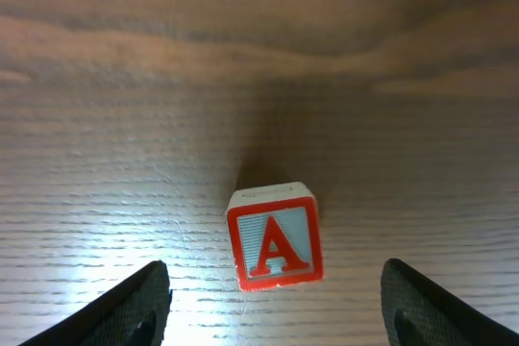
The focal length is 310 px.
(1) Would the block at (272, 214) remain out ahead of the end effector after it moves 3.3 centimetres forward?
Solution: no
